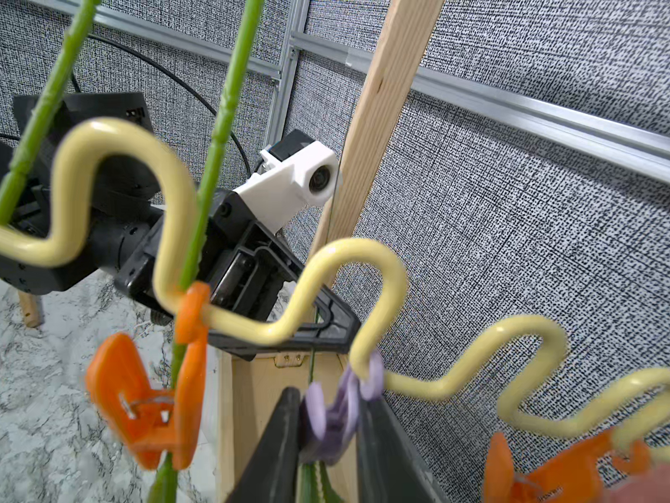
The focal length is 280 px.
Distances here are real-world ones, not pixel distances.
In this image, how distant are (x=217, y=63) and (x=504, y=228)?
2.437 feet

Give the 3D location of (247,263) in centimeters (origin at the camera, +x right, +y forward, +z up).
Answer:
(-5.2, 16.3, -0.6)

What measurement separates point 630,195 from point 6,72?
103.3 centimetres

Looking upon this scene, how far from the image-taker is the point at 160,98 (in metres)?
0.687

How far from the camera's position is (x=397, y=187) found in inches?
20.39

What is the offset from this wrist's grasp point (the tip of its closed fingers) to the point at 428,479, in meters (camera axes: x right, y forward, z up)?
(0.145, 0.345, -0.275)

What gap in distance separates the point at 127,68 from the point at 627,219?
90.9 centimetres

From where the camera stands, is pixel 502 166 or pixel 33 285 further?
pixel 502 166

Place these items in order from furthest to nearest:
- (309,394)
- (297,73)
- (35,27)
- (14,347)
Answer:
(297,73), (35,27), (14,347), (309,394)

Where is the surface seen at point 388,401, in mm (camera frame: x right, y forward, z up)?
(101, 543, -264)

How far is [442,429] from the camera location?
45.6cm

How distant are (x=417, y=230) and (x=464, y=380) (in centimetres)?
39.6

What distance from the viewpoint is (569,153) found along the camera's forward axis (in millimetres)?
312

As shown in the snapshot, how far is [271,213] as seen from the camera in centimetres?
18.6

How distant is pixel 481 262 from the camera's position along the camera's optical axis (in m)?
0.401

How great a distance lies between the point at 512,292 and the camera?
369 millimetres

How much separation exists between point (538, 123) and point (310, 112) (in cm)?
57.1

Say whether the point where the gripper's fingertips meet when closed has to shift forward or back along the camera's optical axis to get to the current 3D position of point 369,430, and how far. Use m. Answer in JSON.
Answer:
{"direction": "back", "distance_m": 0.020}

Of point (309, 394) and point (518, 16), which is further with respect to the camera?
point (518, 16)

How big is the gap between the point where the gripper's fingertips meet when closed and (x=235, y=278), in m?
0.088

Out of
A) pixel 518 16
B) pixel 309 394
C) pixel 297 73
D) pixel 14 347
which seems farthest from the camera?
pixel 297 73

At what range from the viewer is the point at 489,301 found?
394mm

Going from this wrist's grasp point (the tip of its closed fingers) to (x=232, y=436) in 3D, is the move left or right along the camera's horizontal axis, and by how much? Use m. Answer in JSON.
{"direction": "left", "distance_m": 0.126}

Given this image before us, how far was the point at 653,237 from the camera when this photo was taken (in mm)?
267

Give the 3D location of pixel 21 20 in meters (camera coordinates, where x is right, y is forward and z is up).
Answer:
(-0.611, 0.514, 0.419)

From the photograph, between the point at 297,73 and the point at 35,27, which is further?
the point at 297,73

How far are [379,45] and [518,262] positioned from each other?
0.945ft
